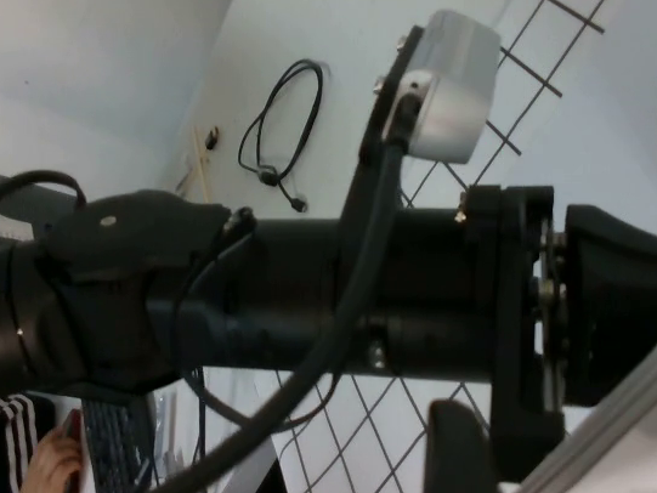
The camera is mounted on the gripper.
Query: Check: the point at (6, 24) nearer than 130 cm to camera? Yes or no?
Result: yes
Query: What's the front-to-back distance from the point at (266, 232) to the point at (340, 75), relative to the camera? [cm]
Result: about 36.3 cm
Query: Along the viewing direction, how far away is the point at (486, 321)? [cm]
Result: about 22.1 cm
